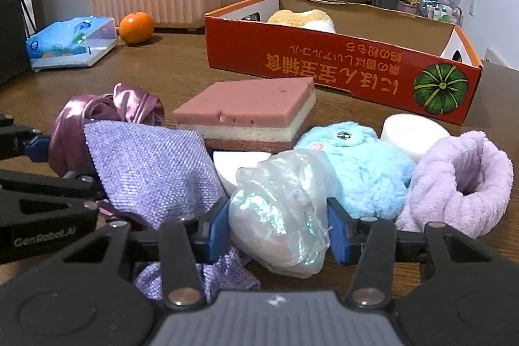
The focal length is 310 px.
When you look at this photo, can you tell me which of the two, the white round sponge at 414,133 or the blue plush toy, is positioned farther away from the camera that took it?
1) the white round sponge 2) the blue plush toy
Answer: 1) the white round sponge
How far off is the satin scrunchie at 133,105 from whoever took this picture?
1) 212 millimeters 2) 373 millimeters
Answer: 1) 212 millimeters
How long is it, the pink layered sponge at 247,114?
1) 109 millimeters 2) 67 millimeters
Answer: 1) 109 millimeters
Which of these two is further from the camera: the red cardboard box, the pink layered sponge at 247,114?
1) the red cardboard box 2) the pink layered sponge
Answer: 1) the red cardboard box
